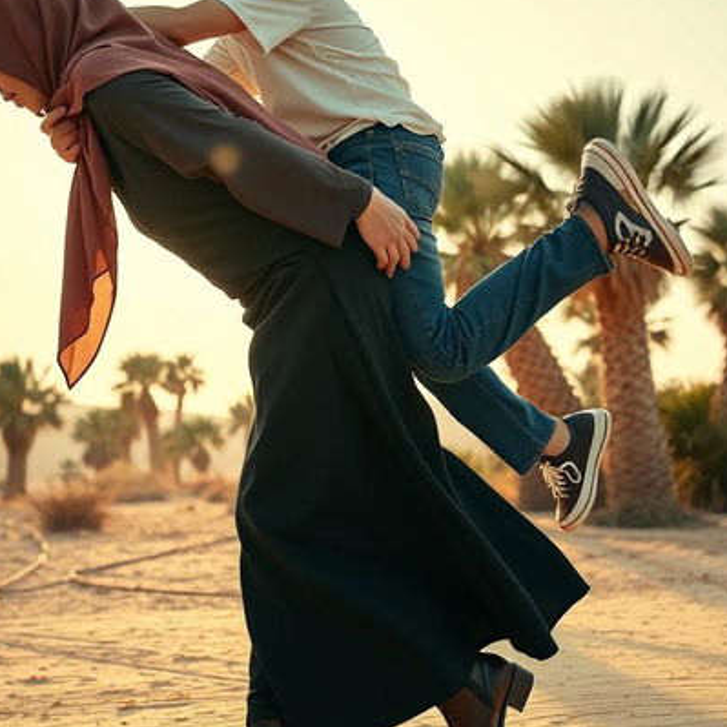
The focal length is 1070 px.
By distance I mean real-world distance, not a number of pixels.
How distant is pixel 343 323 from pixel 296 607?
661 mm

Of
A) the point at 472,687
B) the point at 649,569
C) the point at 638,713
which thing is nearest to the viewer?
the point at 472,687

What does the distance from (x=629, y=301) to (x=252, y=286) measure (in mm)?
15039

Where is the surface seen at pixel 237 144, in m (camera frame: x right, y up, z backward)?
(-0.28, 0.49, -2.34)

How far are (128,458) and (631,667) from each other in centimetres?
5398

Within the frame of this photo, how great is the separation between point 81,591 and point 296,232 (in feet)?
21.6

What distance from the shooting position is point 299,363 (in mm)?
2500

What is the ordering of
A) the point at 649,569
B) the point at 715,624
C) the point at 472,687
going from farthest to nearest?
the point at 649,569
the point at 715,624
the point at 472,687

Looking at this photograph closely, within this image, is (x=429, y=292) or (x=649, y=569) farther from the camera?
(x=649, y=569)

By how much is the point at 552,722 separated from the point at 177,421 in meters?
54.7

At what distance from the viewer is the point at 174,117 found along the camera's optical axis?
2360 millimetres

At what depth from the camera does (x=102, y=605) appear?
7.38 m

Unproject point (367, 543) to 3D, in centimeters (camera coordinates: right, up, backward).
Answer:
(1, -42, -251)

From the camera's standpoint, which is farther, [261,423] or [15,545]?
[15,545]

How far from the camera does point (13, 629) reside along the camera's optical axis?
20.1ft

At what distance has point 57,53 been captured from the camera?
2527 mm

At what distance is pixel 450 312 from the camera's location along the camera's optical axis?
2.65 metres

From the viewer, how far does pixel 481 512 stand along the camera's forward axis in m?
2.75

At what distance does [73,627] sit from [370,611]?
14.0 ft

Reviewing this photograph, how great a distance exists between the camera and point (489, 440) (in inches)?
112

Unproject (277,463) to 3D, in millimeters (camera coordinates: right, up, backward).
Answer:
(-200, -232, -2487)

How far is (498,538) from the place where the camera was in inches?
108

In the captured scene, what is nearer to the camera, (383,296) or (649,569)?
(383,296)
